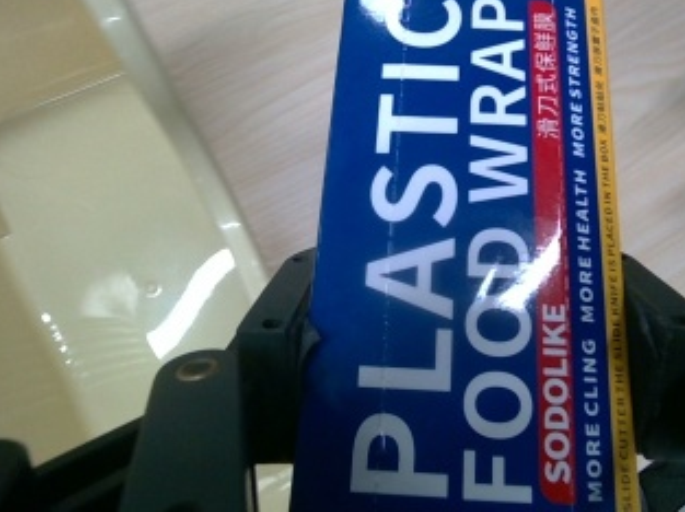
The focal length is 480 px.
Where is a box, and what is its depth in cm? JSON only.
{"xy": [469, 405], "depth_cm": 7.8}
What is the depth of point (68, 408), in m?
0.28
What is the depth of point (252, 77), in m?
0.34
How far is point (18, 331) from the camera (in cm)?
27.5
